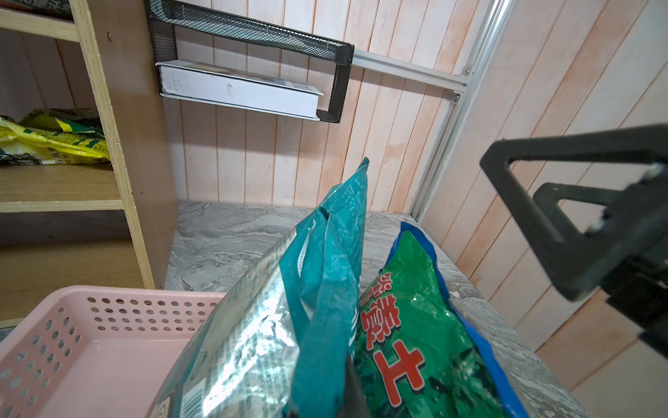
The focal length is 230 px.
What distance is the spot at [579, 95] from the camera at?
roughly 43 cm
What distance is the spot at [525, 15] from the camera at?
roughly 51 cm
What distance is the spot at [485, 14] from the camera at?
roughly 56 cm
What distance is the spot at [184, 159] from the camera at?
roughly 56 cm
